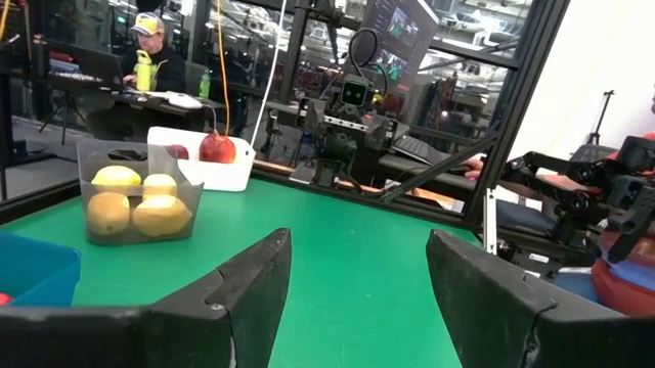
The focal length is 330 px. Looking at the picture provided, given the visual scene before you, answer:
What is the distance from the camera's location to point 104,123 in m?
2.244

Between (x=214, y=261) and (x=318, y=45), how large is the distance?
0.969 metres

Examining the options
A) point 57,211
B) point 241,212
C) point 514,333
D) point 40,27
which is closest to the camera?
point 514,333

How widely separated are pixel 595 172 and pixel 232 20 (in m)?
2.826

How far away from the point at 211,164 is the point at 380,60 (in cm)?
73.9

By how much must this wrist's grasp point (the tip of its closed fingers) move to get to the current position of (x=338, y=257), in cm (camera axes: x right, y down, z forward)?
(0.2, 9.1, 41.2)

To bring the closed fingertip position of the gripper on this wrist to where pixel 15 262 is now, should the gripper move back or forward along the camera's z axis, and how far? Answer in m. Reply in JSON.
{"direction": "forward", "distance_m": 0.172}

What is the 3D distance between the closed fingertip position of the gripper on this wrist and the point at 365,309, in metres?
0.333

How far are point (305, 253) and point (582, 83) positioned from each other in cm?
306.4

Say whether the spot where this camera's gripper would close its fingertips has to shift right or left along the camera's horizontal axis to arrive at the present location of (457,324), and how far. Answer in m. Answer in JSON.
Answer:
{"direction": "right", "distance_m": 0.025}

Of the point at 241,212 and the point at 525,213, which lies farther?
the point at 525,213

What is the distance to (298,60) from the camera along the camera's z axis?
109.3 cm

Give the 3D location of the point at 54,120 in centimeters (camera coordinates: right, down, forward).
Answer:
(-237.3, -57.8, 281.6)

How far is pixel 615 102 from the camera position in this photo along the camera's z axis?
254.1 cm

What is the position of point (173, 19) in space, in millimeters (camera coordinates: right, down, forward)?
(-1278, -1363, 2670)

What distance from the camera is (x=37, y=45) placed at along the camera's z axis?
5.725 feet

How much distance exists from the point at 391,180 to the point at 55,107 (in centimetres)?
312.5

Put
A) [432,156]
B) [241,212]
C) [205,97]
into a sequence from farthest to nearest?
[205,97]
[432,156]
[241,212]

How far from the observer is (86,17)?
253.7cm

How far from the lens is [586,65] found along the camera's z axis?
2.557 m

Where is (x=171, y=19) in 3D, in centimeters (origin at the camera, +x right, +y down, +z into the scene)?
(-129.4, -136.2, 266.8)

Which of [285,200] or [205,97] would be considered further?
[205,97]

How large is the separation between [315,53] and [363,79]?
663 mm

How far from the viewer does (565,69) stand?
2.618 metres

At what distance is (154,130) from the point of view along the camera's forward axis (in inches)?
26.46

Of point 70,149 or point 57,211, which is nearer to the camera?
point 57,211

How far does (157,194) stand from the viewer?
44.0cm
